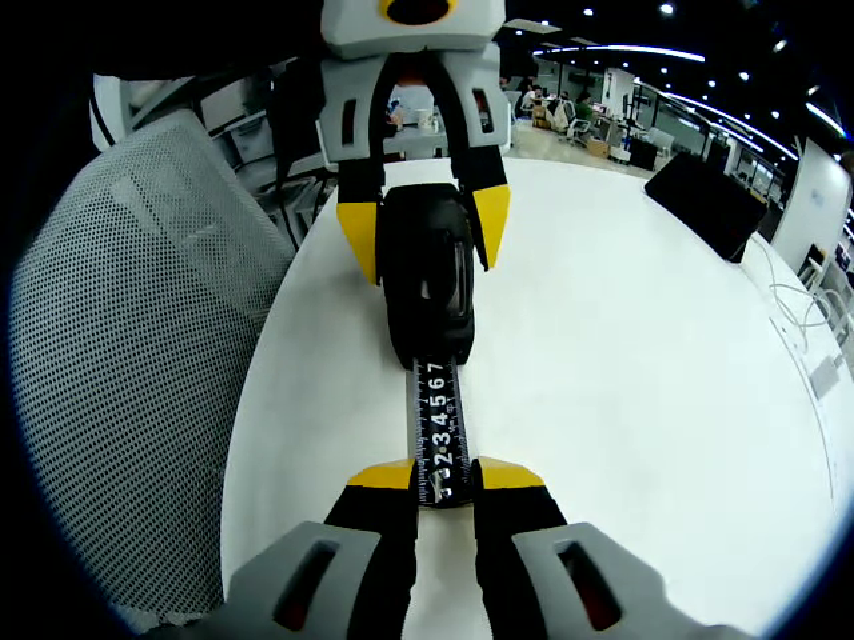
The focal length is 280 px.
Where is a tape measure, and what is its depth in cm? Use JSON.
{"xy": [443, 460], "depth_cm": 11.5}
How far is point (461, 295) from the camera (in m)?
0.132
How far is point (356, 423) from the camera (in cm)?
14.0
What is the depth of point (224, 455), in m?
0.140
